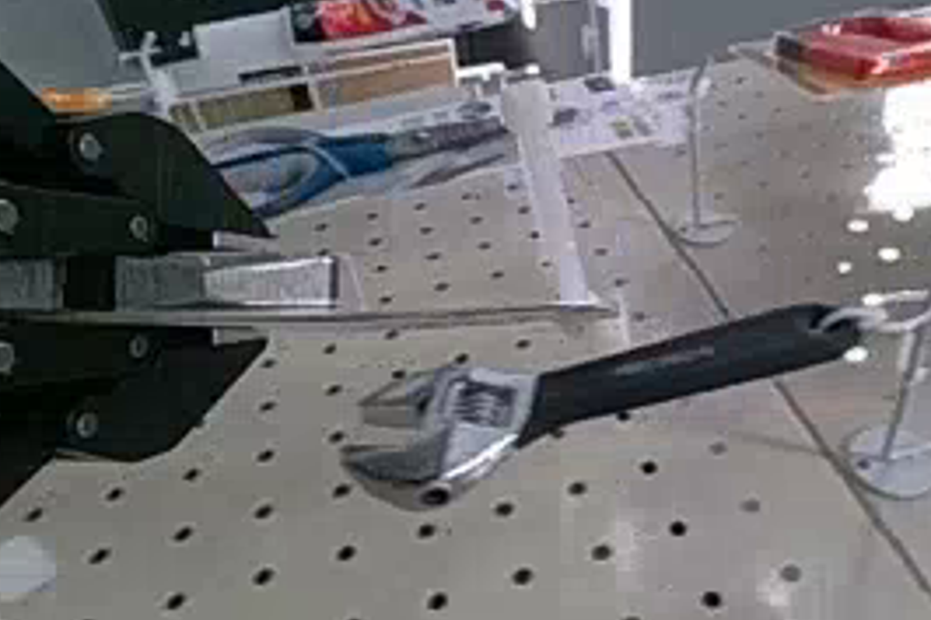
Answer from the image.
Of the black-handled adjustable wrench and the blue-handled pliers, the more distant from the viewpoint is the blue-handled pliers.
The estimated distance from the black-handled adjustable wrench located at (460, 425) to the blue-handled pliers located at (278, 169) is 17.6 cm.
